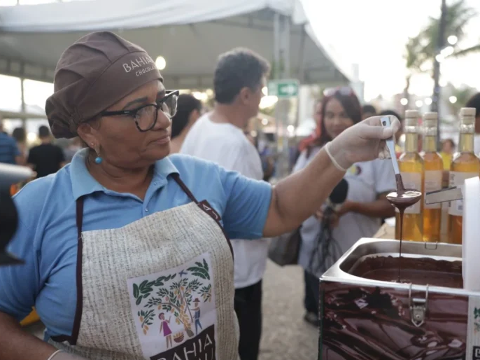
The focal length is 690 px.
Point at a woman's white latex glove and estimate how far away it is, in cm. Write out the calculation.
Pixel: (362, 141)
Edges: (332, 157), (399, 124)
Apparent size = √((399 - 332)² + (157 - 124)²) = 75 px
True size ≈ 15.9 cm
Distance = focal length · true size / apparent size = 690 · 15.9 / 75 = 146.3 cm
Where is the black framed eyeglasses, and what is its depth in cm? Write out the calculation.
Pixel: (150, 111)
Edges: (101, 116), (176, 103)
Apparent size = √((176 - 101)² + (116 - 103)²) = 76 px
True size ≈ 15.4 cm
Distance = focal length · true size / apparent size = 690 · 15.4 / 76 = 139.8 cm
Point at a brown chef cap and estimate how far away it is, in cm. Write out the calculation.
Pixel: (95, 79)
Edges: (49, 117), (138, 47)
Apparent size = √((138 - 49)² + (117 - 47)²) = 113 px
True size ≈ 22.2 cm
Distance = focal length · true size / apparent size = 690 · 22.2 / 113 = 135.6 cm
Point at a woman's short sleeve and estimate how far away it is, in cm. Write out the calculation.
Pixel: (244, 205)
Edges: (238, 173), (250, 239)
Apparent size = √((250 - 238)² + (239 - 173)²) = 67 px
True size ≈ 15.3 cm
Distance = focal length · true size / apparent size = 690 · 15.3 / 67 = 157.6 cm
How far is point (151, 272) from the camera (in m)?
1.325
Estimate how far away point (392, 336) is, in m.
1.137
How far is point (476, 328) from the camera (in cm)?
109.4
